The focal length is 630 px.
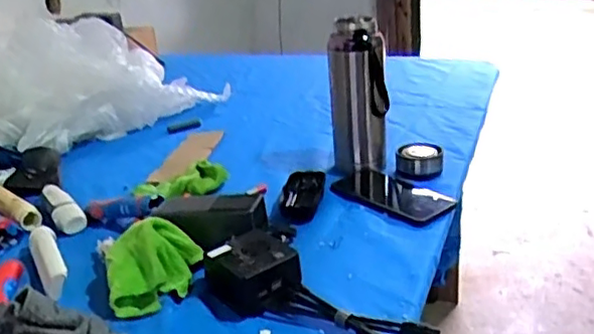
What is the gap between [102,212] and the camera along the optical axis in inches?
32.26

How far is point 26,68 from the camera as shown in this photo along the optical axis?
1.069 meters

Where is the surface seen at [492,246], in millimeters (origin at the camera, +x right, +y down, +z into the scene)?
(549, 224, 1776)

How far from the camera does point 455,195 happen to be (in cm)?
85.0

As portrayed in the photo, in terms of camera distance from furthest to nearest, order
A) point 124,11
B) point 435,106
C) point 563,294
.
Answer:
point 124,11 → point 563,294 → point 435,106

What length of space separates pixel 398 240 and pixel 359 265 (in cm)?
6.2

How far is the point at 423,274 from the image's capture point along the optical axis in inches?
25.54

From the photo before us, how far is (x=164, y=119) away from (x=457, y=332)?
0.829 m

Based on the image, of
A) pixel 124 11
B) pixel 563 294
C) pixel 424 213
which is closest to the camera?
pixel 424 213

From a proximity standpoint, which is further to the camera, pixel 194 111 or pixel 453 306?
pixel 453 306

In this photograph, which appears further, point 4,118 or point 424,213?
point 4,118

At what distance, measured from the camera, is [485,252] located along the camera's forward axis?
5.777 feet

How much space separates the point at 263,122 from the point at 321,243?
46.1 cm

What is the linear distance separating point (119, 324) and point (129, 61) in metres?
0.644

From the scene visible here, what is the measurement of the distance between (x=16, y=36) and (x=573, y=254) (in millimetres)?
1451

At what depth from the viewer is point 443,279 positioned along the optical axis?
1.544 metres

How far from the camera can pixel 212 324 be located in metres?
0.604

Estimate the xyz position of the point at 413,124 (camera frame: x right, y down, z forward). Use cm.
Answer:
(19.6, -7.2, 106.9)

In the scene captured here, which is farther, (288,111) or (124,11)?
(124,11)

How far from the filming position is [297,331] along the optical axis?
59.6 centimetres

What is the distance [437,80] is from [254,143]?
1.490 ft

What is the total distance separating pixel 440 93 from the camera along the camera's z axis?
123.0 cm

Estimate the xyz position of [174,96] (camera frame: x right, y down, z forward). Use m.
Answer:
(-0.226, -0.131, 1.169)
